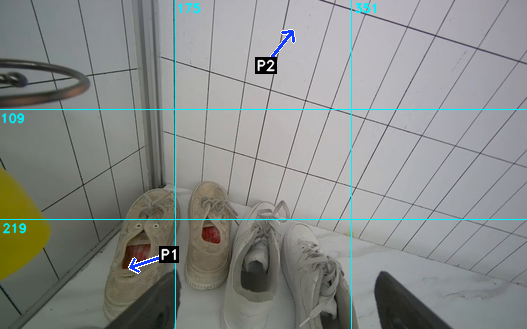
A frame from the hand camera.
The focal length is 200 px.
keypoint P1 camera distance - 11.0 in
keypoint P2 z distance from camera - 14.7 in
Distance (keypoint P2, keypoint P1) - 17.8 in
